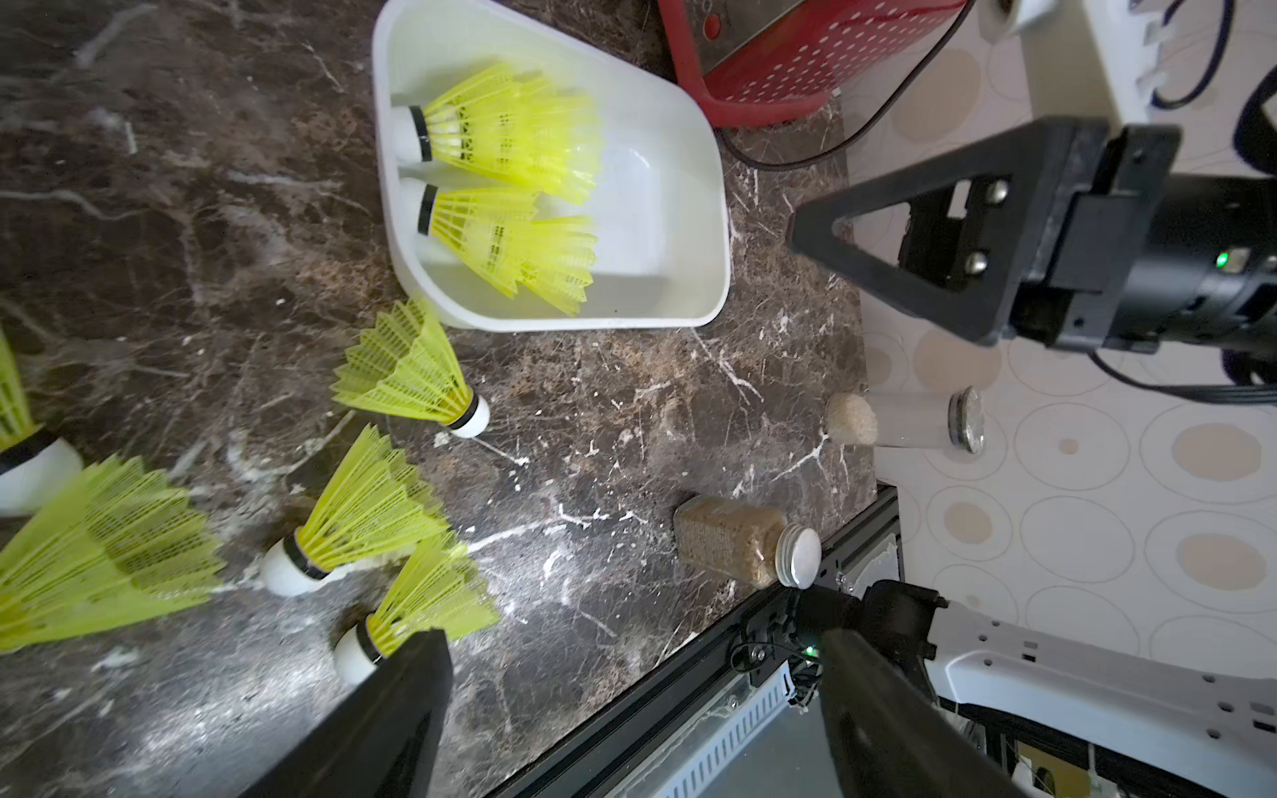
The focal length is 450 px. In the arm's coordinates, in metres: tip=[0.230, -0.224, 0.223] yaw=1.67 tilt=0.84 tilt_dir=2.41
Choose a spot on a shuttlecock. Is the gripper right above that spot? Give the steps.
Shuttlecock: at (379, 511)
Where the gripper would land: (422, 526)
Error right in the picture: about -0.019 m
Error up in the picture: about 0.008 m
Picture right, in the arm's axes = (cos(yaw), sin(yaw)) = (cos(1.67), sin(1.67)) = (-0.099, 0.995)
Picture up, in the arm's axes = (-sin(yaw), cos(yaw)) = (-0.995, -0.099)
Move = error right * picture right + error up * picture up = -0.019 * (-0.099, 0.995) + 0.008 * (-0.995, -0.099) = (-0.006, -0.020) m
Target = tip + move = (0.230, -0.224) + (-0.006, -0.020) = (0.224, -0.244) m
Length of the move = sqrt((-0.006)^2 + (-0.020)^2) = 0.021 m
Lined up (within 0.02 m)? 0.021 >= 0.02, so no
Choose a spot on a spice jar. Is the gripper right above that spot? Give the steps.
Spice jar: at (733, 538)
Where the gripper would land: (422, 526)
Error right in the picture: about 0.223 m
Error up in the picture: about -0.038 m
Picture right, in the arm's axes = (cos(yaw), sin(yaw)) = (cos(1.67), sin(1.67)) = (-0.099, 0.995)
Picture up, in the arm's axes = (-sin(yaw), cos(yaw)) = (-0.995, -0.099)
Move = error right * picture right + error up * picture up = 0.223 * (-0.099, 0.995) + (-0.038) * (-0.995, -0.099) = (0.016, 0.226) m
Target = tip + move = (0.230, -0.224) + (0.016, 0.226) = (0.246, 0.002) m
Length of the move = sqrt(0.016^2 + 0.226^2) = 0.227 m
Lined up (within 0.02 m)? 0.227 >= 0.02, so no
